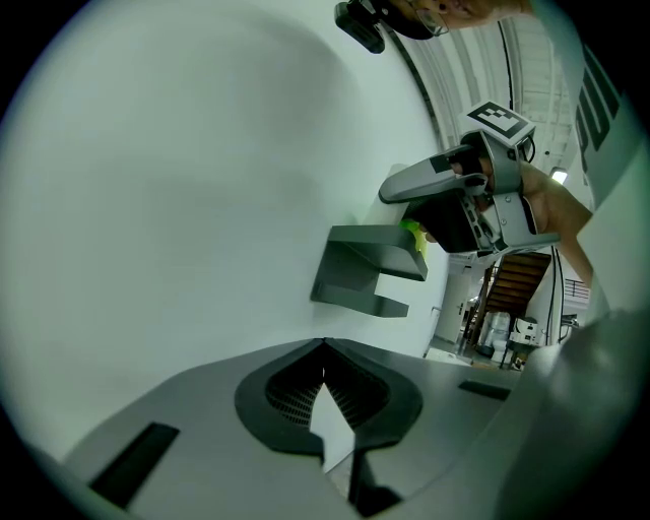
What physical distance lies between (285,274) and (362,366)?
0.365 ft

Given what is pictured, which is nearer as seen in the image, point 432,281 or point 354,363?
point 354,363

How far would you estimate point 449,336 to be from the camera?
8.392 ft

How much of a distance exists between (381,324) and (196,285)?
378 millimetres

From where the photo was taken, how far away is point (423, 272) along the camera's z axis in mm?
204

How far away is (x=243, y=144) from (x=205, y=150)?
32mm

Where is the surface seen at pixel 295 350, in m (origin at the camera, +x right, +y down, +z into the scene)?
(-0.018, 0.055, 0.085)

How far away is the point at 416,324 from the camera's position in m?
0.764

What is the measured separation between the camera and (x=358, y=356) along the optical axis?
0.247ft

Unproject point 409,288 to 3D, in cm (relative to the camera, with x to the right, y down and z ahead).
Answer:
(30.3, 9.9, 50.3)

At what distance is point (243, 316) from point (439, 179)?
0.213 metres

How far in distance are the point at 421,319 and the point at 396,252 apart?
3.284 feet

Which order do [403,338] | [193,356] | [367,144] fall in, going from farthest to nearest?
[403,338], [367,144], [193,356]

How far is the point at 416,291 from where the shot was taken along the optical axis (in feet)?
2.002

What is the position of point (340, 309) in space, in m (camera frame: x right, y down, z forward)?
(0.024, 0.073, 0.227)

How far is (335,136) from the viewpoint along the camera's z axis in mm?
175

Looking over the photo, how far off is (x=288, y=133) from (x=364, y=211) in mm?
157

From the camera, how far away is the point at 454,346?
7.789 feet

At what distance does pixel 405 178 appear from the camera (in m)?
0.129

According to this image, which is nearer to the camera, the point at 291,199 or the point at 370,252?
the point at 291,199

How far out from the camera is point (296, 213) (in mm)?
152

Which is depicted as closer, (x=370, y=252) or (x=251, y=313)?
(x=251, y=313)

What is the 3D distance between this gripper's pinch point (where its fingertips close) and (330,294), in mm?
67

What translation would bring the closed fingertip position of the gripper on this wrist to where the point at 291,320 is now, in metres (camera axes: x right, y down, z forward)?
(-0.045, 0.014, 0.055)

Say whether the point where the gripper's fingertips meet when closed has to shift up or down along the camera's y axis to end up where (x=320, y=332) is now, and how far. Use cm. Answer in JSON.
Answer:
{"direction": "down", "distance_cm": 4.6}

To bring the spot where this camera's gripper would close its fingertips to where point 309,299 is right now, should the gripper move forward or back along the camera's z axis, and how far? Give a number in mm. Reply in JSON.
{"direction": "forward", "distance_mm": 69}

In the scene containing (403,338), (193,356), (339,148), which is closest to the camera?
(193,356)
